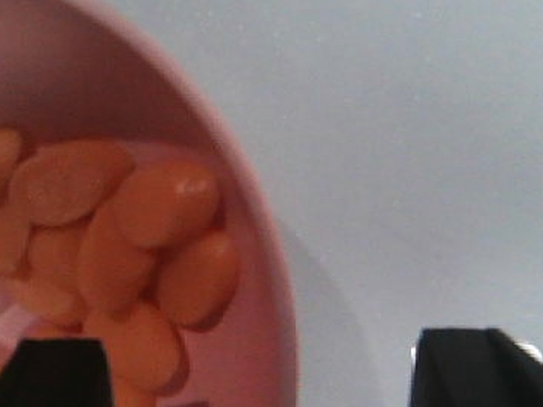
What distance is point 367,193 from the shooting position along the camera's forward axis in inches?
7.15

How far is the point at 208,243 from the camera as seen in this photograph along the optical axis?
0.517ft

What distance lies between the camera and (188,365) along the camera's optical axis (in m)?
0.16

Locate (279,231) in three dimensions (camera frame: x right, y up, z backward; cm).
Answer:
(0.2, -0.7, -18.4)

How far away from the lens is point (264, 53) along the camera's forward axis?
18.1 cm

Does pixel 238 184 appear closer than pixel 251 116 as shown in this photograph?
Yes

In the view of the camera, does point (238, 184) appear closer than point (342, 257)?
Yes

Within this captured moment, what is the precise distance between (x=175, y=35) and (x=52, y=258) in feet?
0.20

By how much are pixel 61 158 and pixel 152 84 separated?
4.0 centimetres

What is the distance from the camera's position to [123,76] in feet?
0.47

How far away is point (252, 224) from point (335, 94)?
0.155ft

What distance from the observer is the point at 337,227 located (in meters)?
0.18

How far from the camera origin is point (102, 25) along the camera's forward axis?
0.416 feet

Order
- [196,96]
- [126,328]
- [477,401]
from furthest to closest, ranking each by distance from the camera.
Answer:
[126,328] > [196,96] > [477,401]

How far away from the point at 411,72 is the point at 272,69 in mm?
33

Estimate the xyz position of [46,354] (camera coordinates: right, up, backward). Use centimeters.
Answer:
(-3.2, -2.2, -10.7)

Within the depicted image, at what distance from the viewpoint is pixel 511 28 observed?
0.580 ft

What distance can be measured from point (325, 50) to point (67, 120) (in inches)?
2.49

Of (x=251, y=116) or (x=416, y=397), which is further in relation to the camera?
(x=251, y=116)

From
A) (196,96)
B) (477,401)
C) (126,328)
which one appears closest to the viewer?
(477,401)

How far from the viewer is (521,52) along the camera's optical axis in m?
0.18

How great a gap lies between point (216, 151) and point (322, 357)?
2.53 inches

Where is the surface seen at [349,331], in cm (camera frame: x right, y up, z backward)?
(1.9, -3.1, -18.4)
